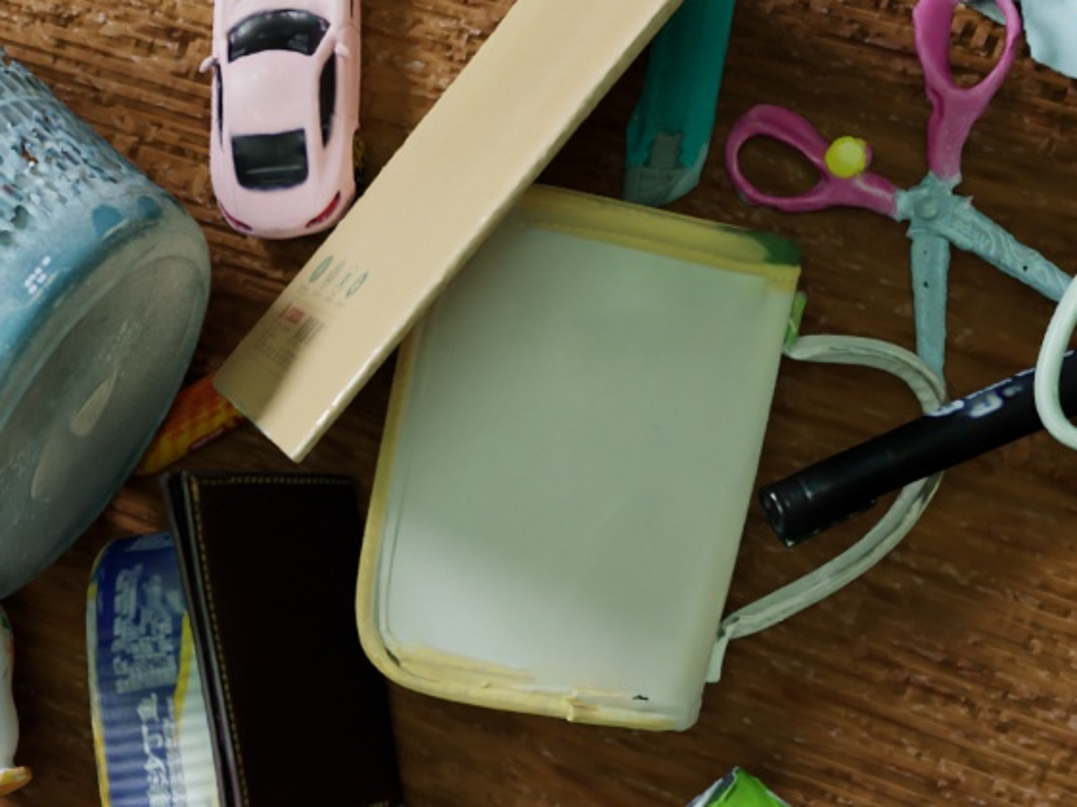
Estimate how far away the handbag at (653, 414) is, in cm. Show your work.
Endpoints: (372, 477), (938, 481)
Real size ≈ 18.5 cm
Size in the image = √((938 - 372)² + (481 - 477)²) = 566 px
Focal length ≈ 1760 px
Distance = focal length · real size / size in the image = 1760 · 18.5 / 566 = 57.5 cm
